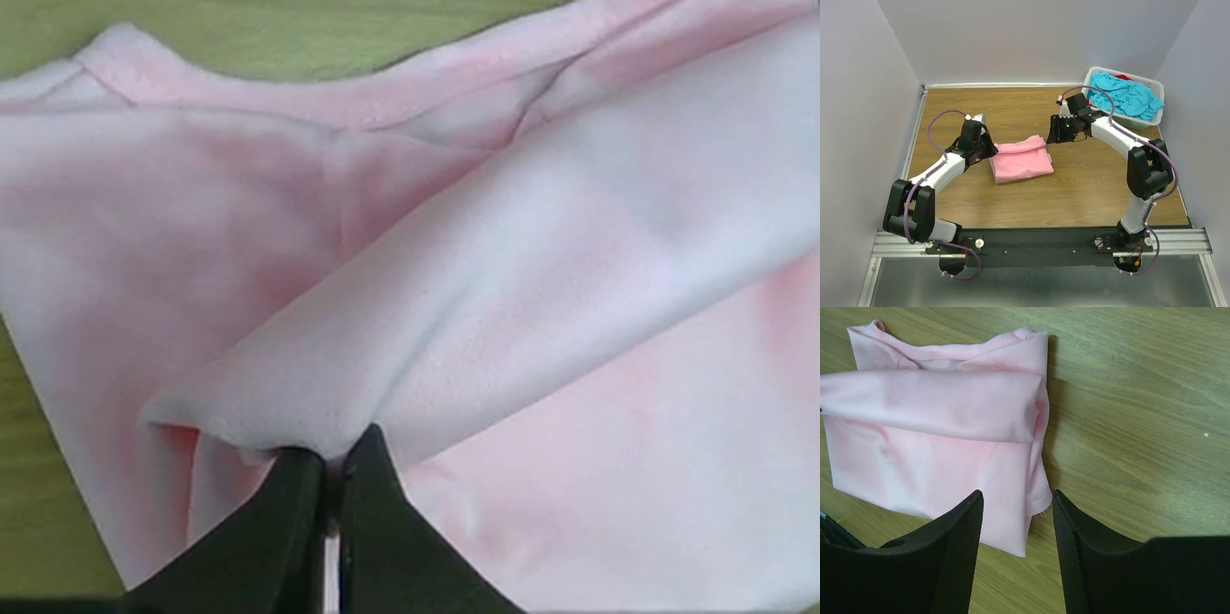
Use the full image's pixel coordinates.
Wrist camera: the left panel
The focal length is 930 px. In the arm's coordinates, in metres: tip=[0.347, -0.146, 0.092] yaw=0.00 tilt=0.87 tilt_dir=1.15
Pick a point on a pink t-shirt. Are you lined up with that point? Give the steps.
Pink t-shirt: at (609, 271)
Where the gripper would land, going straight down: (211, 378)
Offset right in the image: about 0.060 m
Offset up in the image: about 0.026 m
Image right, in the arm's axes = (cos(yaw), sin(yaw)) = (cos(0.00), sin(0.00)) = (1.000, 0.000)
Image up, in the arm's axes = (-sin(yaw), cos(yaw)) = (0.000, 1.000)
Move = offset right * image right + offset up * image up = 0.060 * (1.000, 0.000) + 0.026 * (0.000, 1.000) = (0.060, 0.026) m
Target = tip + move = (0.347, -0.146) + (0.060, 0.026) = (0.407, -0.120) m
Distance to move = sqrt(0.060^2 + 0.026^2) = 0.065 m
Lined up (within 0.02 m)? 0.065 >= 0.02, so no
